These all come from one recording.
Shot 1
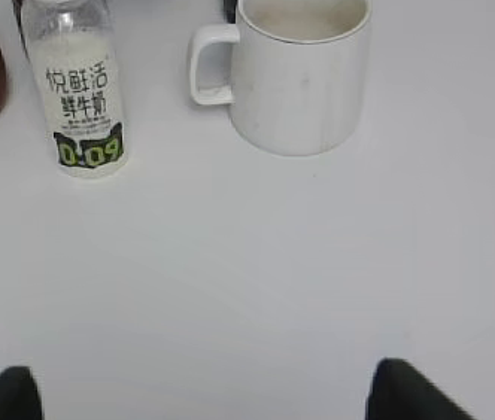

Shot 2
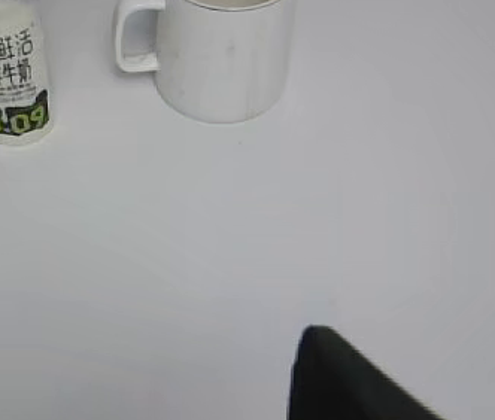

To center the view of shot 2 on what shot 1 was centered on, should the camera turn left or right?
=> left
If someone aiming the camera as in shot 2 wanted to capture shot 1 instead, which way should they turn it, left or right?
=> left
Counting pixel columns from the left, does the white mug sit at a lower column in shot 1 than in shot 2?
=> no
